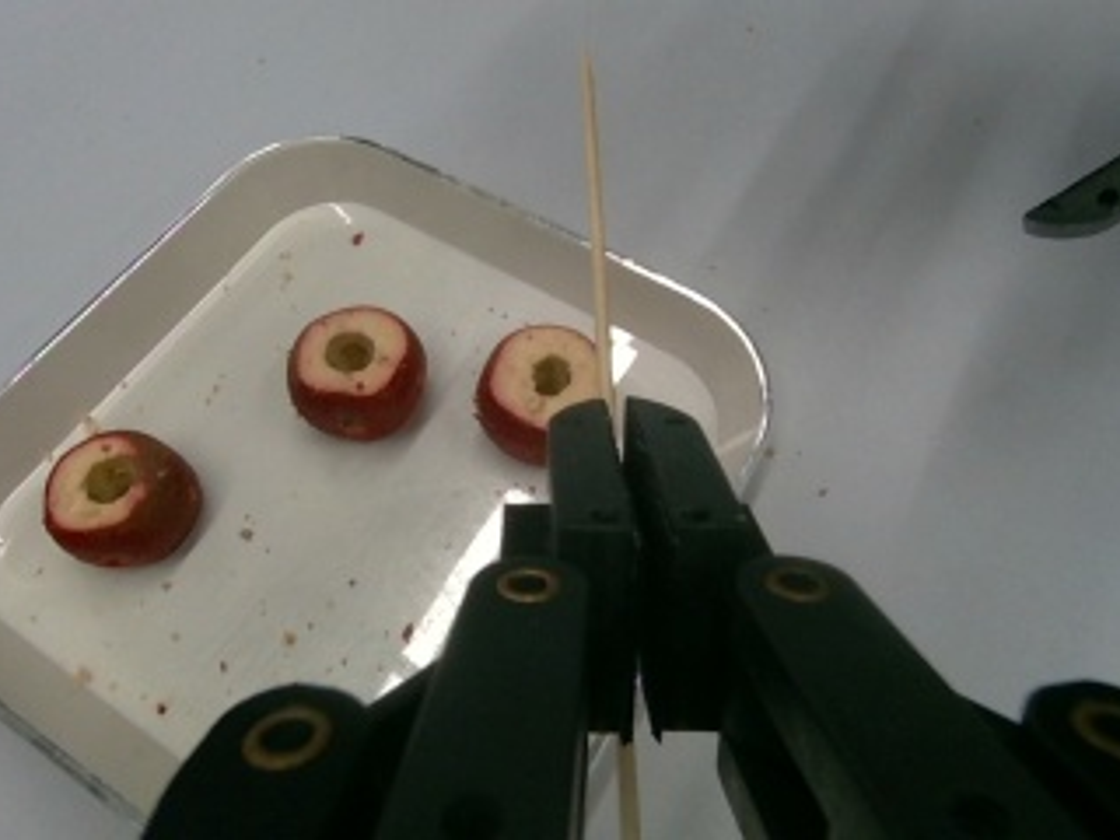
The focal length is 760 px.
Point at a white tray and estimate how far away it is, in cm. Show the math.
Location: (306, 593)
Edge pixels: (9, 720), (533, 219)
Apparent size = √((533 − 9)² + (720 − 219)²) = 725 px
Real size ≈ 15.1 cm
Depth = focal length × real size ÷ apparent size = 760 × 15.1 ÷ 725 = 15.8 cm
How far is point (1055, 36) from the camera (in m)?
0.249
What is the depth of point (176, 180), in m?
0.222
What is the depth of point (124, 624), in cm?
16.1
